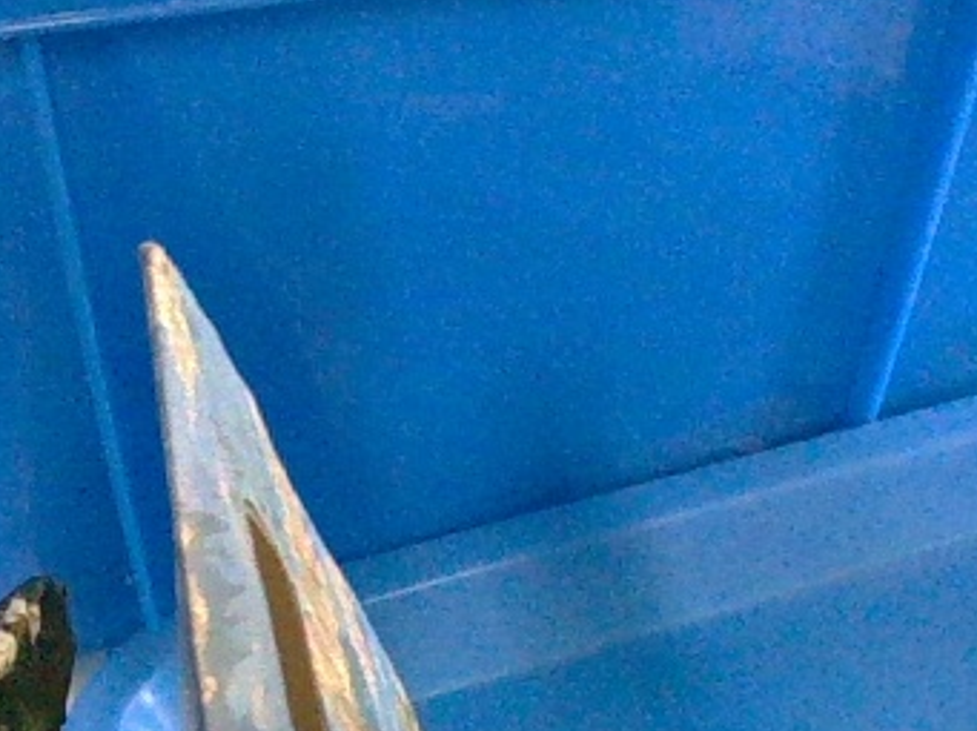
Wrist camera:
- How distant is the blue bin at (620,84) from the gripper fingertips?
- 0.149 m
